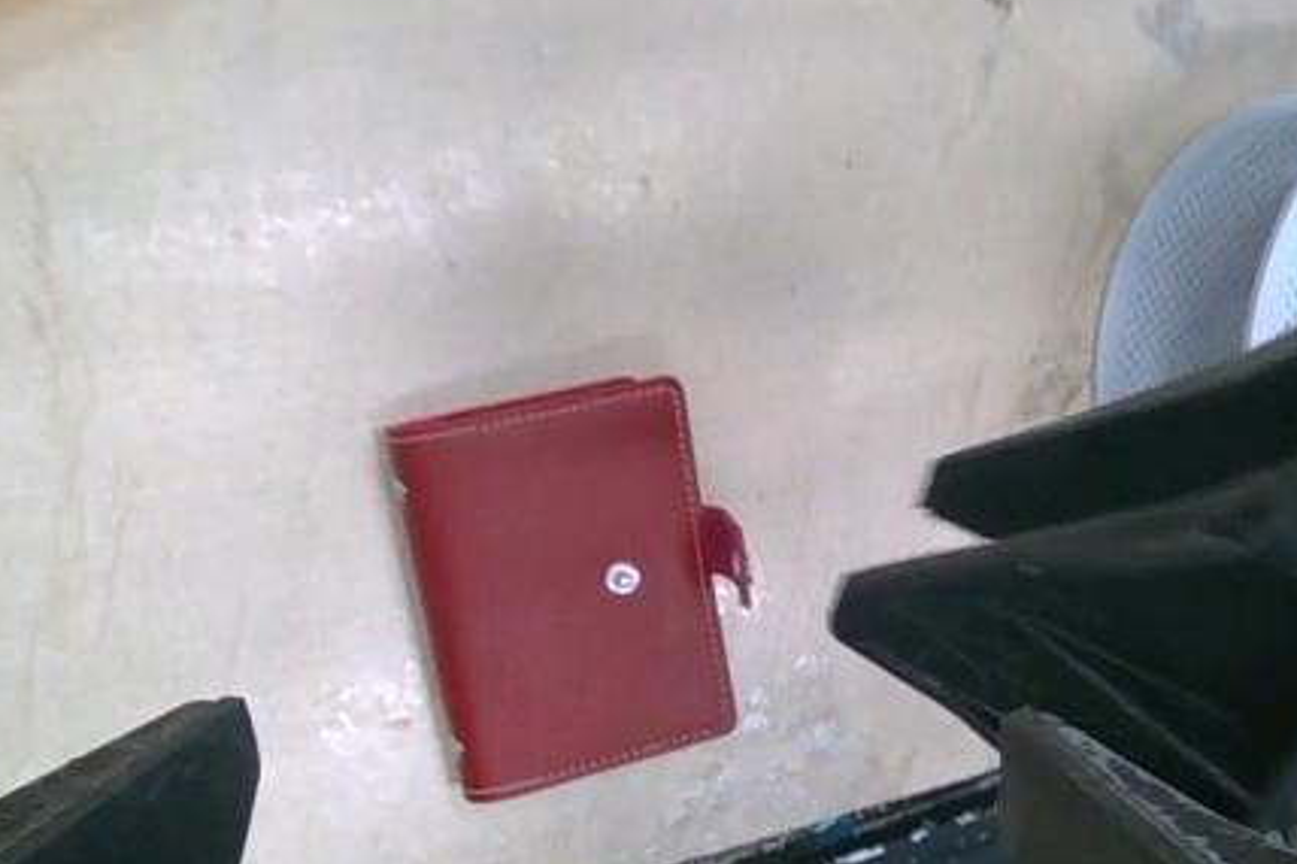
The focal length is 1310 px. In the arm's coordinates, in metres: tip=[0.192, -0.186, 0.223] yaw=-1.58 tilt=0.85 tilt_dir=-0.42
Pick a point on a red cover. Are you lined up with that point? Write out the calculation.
Red cover: pixel (568, 532)
Where the gripper would land if lowered straight down: (308, 552)
Error right in the picture ≈ 0.064 m
Error up in the picture ≈ 0.006 m
Picture right, in the arm's axes = (cos(yaw), sin(yaw)) = (cos(-1.58), sin(-1.58)) = (-0.009, -1.000)
Picture up, in the arm's axes = (-sin(yaw), cos(yaw)) = (1.000, -0.009)
Move = error right × picture right + error up × picture up = 0.064 × (-0.009, -1.000) + 0.006 × (1.000, -0.009) = (0.005, -0.064) m
Goal = tip + move = (0.192, -0.186) + (0.005, -0.064) = (0.197, -0.250) m
Length of the move = √(0.005² + (-0.064)²) = 0.064 m
Lined up (within 0.02 m)? 0.064 ≥ 0.02, so no
